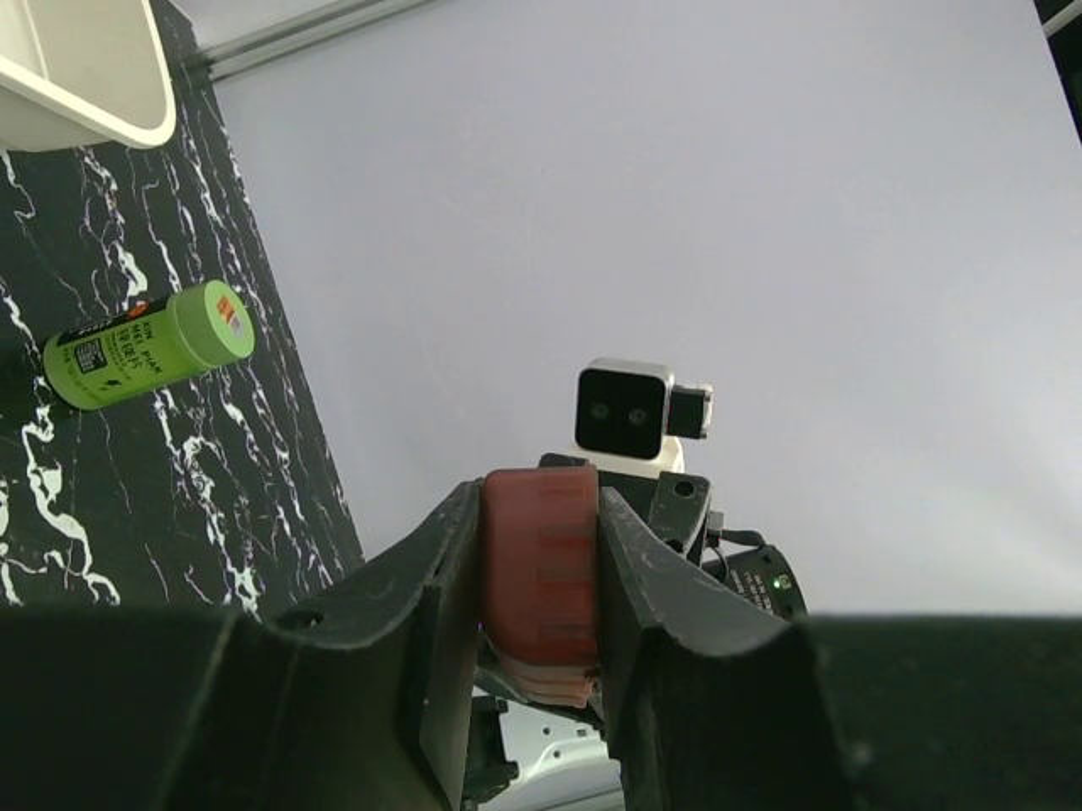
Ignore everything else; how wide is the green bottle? 48 mm
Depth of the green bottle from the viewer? 376 mm
